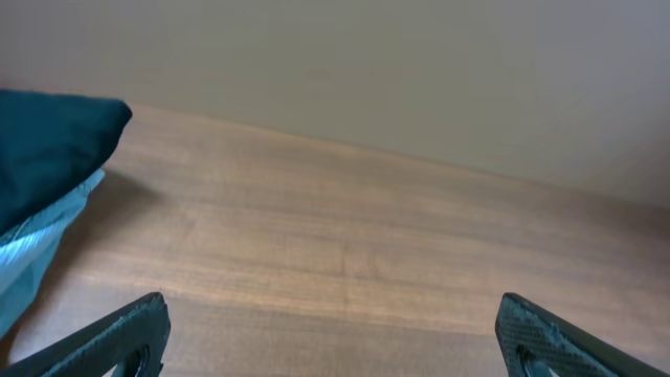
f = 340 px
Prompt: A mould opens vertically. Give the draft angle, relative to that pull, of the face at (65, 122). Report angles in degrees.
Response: 69

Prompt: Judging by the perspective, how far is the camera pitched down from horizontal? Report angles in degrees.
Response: 30

